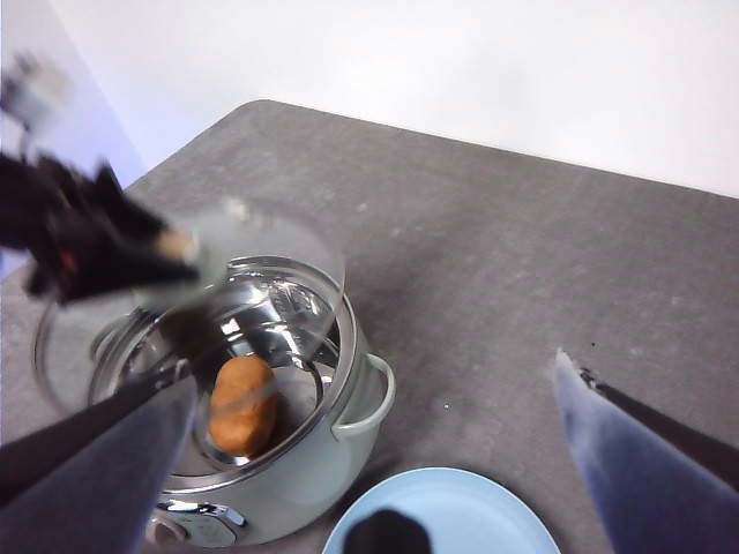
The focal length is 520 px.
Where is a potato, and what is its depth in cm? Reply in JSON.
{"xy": [244, 402], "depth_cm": 44.9}
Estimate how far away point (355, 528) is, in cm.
44.8
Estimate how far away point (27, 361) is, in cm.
65.8
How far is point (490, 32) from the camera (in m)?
0.690
